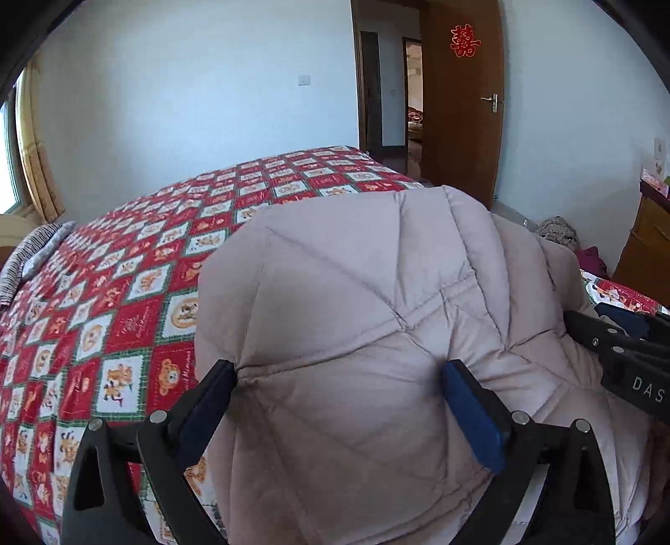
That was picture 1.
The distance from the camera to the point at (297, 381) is 103 mm.
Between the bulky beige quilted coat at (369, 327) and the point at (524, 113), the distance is 2136 mm.
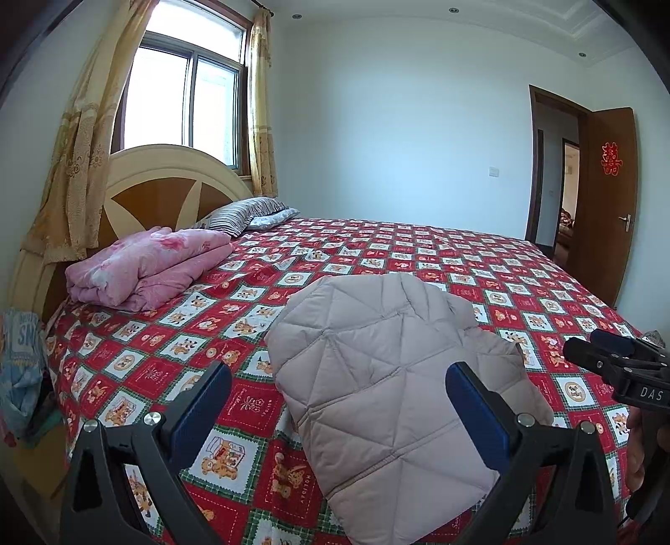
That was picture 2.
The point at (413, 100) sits 1853 mm from the camera.
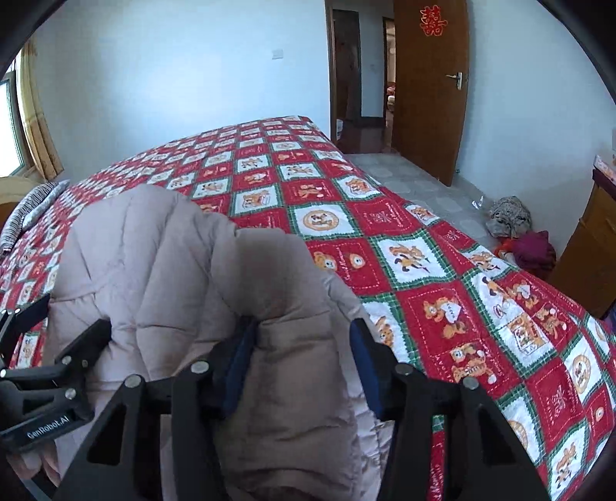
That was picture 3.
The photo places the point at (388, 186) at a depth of 1692 mm.
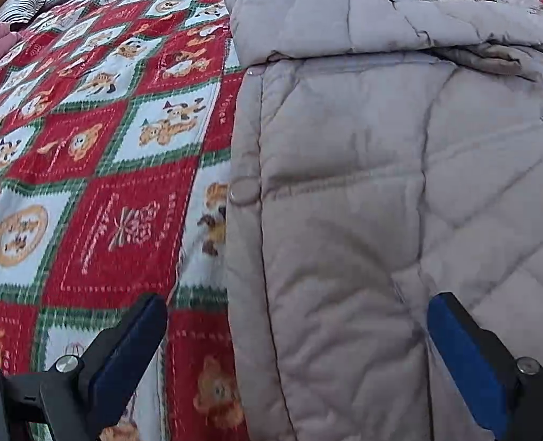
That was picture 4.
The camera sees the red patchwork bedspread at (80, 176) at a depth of 209 mm.
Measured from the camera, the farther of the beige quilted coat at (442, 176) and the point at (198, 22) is the point at (198, 22).
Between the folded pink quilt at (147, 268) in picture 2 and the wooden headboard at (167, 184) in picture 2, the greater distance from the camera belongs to the wooden headboard.
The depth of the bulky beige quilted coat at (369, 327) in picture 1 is 115 mm.
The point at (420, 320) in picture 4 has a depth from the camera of 106 mm.
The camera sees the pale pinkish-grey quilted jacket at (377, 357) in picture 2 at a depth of 276 mm.
